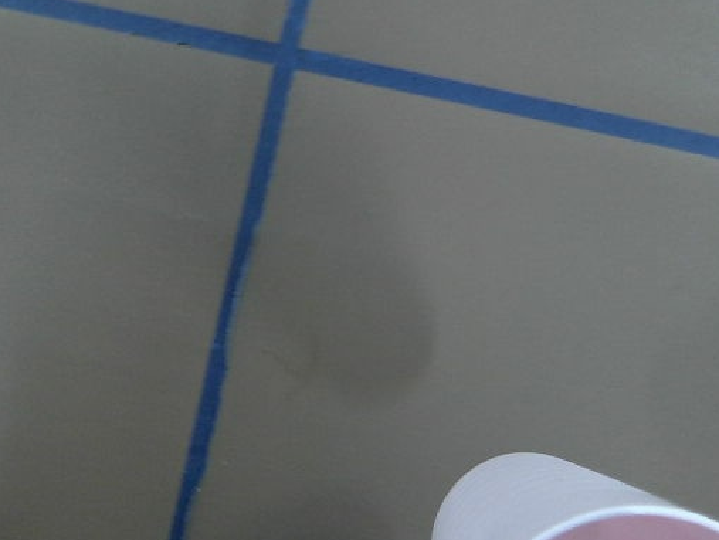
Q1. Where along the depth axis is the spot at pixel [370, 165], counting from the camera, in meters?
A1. 0.306 m

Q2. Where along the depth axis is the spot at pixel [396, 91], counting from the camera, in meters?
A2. 0.306 m

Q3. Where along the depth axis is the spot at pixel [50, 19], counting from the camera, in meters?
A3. 0.312 m

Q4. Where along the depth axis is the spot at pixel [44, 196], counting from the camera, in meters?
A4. 0.312 m

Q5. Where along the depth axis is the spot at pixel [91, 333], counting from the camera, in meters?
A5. 0.310 m

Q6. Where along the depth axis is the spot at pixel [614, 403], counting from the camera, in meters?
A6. 0.301 m

